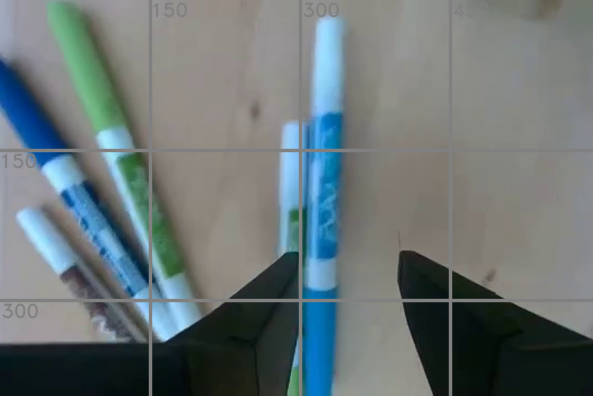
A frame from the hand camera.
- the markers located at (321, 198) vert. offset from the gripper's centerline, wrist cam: 18 millimetres up
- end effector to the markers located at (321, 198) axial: 9 millimetres
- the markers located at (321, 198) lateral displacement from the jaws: 8 millimetres to the left
